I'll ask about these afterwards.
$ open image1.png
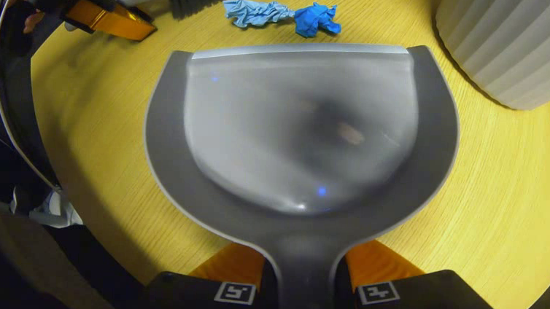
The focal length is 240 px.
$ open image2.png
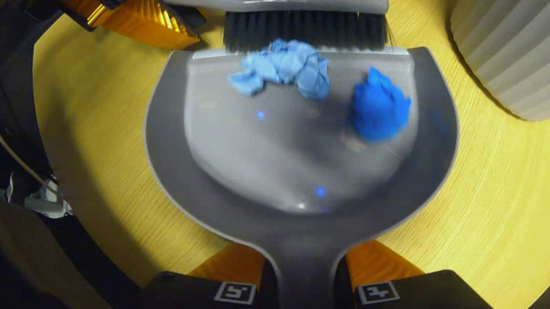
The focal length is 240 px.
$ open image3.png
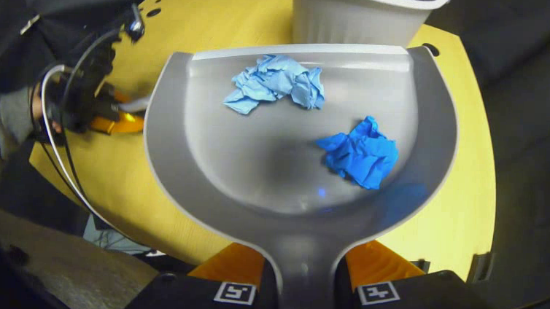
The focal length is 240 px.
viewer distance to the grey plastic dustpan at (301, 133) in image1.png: 165 mm
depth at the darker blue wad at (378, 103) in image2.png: 147 mm
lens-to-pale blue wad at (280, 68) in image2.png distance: 159 mm
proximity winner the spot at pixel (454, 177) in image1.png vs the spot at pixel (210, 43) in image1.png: the spot at pixel (454, 177) in image1.png
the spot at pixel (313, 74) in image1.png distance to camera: 163 mm
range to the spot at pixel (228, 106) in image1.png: 172 mm
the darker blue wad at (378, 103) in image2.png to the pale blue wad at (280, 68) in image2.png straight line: 76 mm
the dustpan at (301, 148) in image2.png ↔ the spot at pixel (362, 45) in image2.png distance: 105 mm
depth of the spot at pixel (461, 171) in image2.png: 156 mm
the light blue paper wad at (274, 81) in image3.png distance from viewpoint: 164 mm
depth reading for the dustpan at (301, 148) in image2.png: 167 mm
